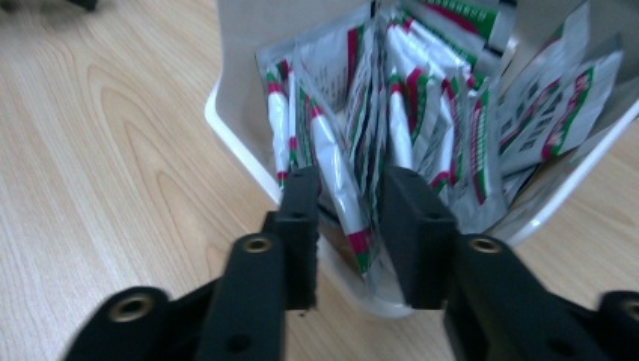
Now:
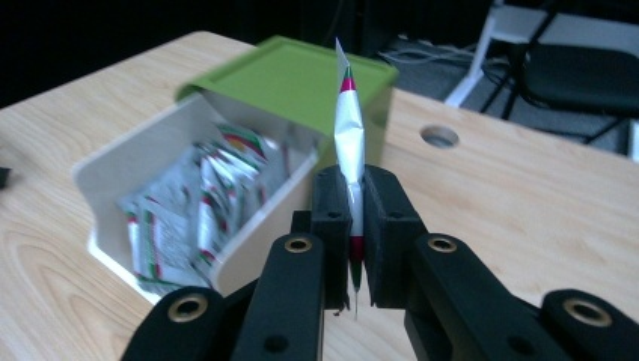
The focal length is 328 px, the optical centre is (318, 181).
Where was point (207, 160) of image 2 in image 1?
[394, 30]
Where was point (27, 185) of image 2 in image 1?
[119, 16]
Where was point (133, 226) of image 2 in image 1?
[274, 98]
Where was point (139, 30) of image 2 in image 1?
out of view
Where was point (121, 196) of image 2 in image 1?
[264, 47]
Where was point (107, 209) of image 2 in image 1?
[242, 62]
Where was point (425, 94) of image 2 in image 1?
hidden
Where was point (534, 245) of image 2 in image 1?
out of view
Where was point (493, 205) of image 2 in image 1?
out of view
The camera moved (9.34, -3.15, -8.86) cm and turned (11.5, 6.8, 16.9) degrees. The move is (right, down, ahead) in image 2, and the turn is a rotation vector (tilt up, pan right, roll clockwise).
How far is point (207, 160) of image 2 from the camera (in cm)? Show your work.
Same point in image 1: (394, 30)
Lens distortion: small
With the camera's turn undone = (394, 30) rotated by (-11.5, -6.8, -16.9) degrees = (317, 96)
Parallax in x = 317 − 207 = 110 px
Pixels from centre = 317 − 318 = -1 px
Depth = (focal length × move right − pixels from centre × move ahead) / parallax = (328 × 9.34 − (-1) × (-8.86)) / 110 = (3063.52 − 8.86) / 110 = 3054.66 / 110 = 27.8 cm
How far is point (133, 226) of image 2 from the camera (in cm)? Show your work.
Same point in image 1: (274, 98)
Lens distortion: small
With the camera's turn undone = (274, 98) rotated by (-11.5, -6.8, -16.9) degrees = (223, 185)
Parallax in x = 223 − 133 = 90 px
Pixels from centre = 223 − 318 = -95 px
Depth = (focal length × move right − pixels from centre × move ahead) / parallax = (328 × 9.34 − (-95) × (-8.86)) / 90 = (3063.52 − 841.7) / 90 = 2221.82 / 90 = 24.7 cm
